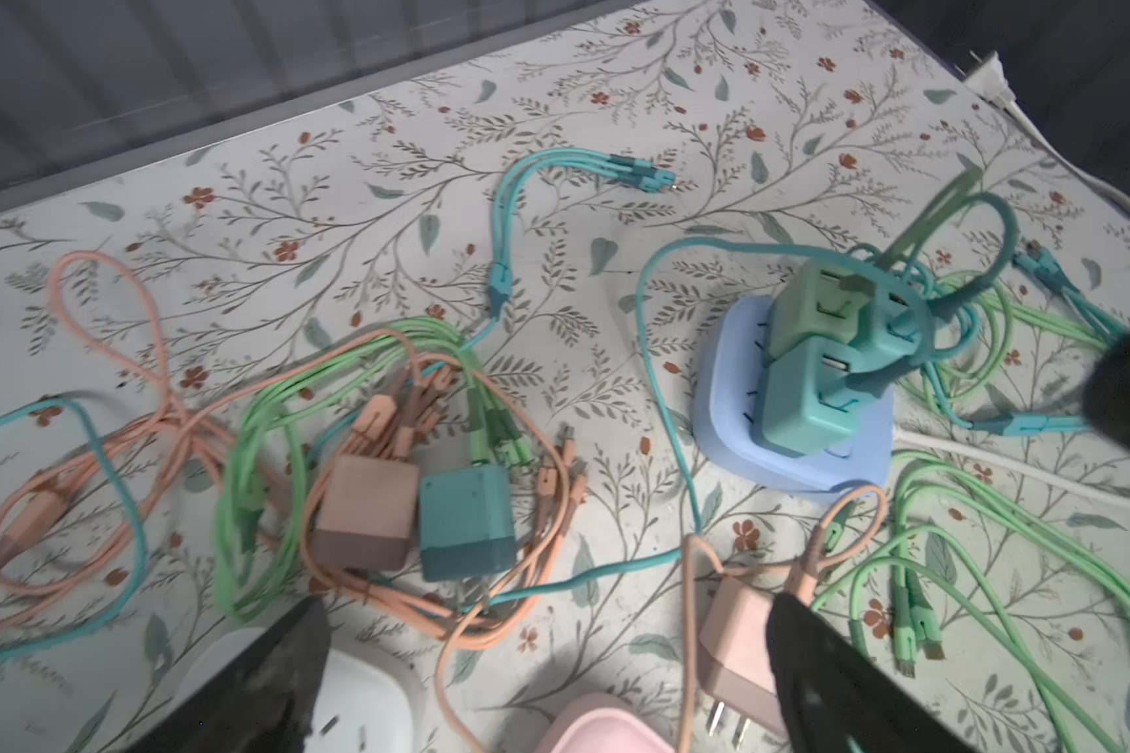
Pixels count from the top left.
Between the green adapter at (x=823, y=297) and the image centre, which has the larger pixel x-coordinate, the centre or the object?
The object.
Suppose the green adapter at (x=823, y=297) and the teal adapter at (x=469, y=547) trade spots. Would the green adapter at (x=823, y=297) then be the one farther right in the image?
No.
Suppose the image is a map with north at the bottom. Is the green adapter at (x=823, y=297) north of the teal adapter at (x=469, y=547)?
No.
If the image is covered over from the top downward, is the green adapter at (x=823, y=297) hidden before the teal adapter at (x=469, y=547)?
Yes.
